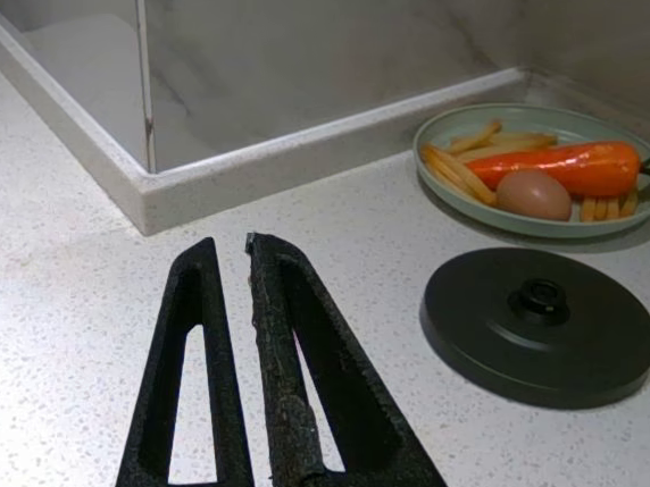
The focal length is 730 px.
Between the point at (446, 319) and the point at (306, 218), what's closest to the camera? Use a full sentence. For the point at (446, 319) versus the point at (306, 218), closer to the camera is the point at (446, 319).
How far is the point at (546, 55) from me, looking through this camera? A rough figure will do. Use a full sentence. Measured from the camera, the point at (546, 55) is 757mm away.
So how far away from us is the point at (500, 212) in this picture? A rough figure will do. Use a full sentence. The z-distance from the camera to the point at (500, 212) is 577mm.
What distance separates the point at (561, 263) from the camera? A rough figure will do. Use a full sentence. Measured from the camera, the point at (561, 263) is 551mm away.
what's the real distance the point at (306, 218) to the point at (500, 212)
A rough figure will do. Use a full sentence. From the point at (306, 218) to the point at (500, 212) it is 145mm.
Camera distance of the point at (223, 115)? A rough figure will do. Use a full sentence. From the lens, the point at (223, 115) is about 575mm away.
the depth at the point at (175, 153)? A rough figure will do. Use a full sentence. The point at (175, 153) is at a depth of 565mm.
